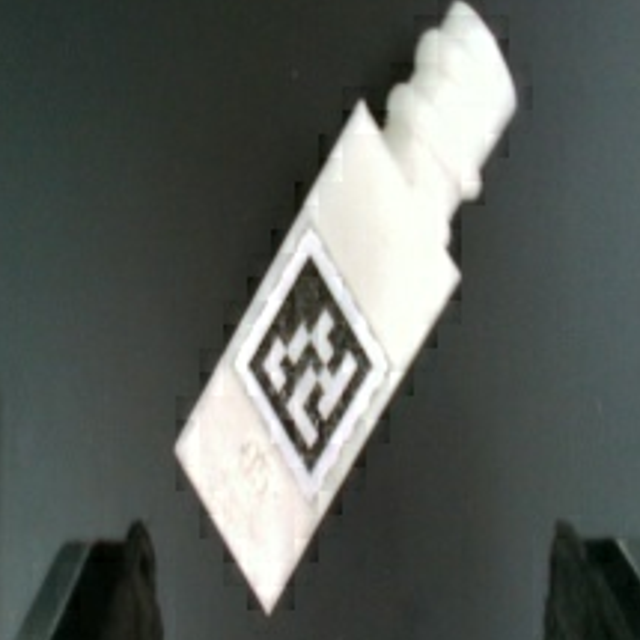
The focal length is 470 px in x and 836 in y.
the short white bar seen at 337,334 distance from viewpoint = 0.103 meters.
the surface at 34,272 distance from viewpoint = 0.139 meters.
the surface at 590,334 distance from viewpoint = 0.126 meters.
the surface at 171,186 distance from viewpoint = 0.134 meters.
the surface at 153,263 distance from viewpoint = 0.136 meters.
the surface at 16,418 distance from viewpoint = 0.142 meters.
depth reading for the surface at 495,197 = 0.126 meters.
